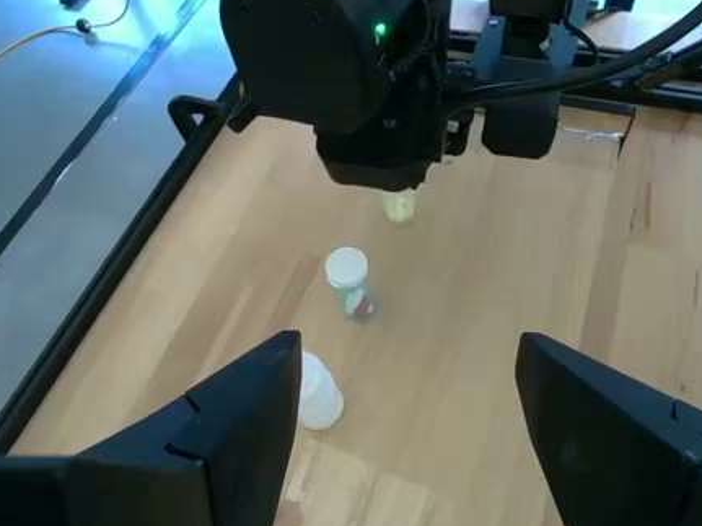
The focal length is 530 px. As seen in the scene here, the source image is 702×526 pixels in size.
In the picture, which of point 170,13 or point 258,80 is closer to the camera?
point 258,80

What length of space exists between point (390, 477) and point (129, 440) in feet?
0.931

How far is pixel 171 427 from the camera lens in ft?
0.218

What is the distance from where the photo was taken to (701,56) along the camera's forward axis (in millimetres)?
559

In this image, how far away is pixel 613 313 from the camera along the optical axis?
0.503 meters

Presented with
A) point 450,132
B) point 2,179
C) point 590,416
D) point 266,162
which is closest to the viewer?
point 590,416

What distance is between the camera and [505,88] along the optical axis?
273 millimetres

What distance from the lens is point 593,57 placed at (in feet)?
2.151

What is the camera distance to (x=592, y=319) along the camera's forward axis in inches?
19.80

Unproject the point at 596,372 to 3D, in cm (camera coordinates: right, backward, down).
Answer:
(3.9, -8.3, 1.7)

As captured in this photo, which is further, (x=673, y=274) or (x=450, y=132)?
(x=673, y=274)

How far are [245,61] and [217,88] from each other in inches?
83.24

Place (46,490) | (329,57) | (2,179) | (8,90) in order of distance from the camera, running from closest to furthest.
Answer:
(46,490), (329,57), (2,179), (8,90)

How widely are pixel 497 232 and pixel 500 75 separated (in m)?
0.130

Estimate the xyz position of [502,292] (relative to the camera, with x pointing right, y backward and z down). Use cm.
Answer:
(10.8, -37.4, 2.1)

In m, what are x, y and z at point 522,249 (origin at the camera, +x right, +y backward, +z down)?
(0.127, -0.390, -0.010)

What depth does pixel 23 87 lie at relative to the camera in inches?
92.31

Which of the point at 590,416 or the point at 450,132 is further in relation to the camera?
the point at 450,132

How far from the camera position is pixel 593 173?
0.416 m

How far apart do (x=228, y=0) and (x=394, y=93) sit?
0.098 metres

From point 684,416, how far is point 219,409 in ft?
0.204

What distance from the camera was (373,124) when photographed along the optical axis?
0.850ft

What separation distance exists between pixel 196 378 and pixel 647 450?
51.9 centimetres
